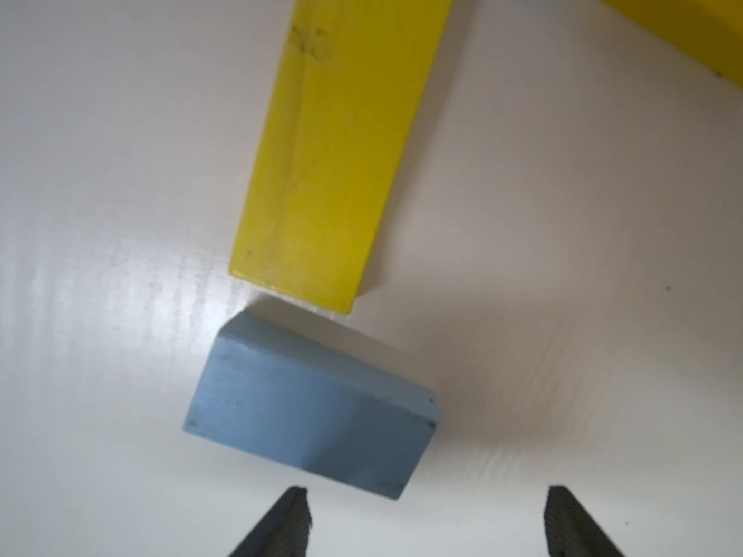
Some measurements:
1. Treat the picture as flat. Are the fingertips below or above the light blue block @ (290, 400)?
below
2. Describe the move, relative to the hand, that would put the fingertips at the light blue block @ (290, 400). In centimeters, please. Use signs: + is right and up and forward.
[-3.5, 2.8, 1.0]
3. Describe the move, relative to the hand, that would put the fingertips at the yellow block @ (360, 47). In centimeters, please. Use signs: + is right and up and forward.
[-1.4, 10.1, 2.8]
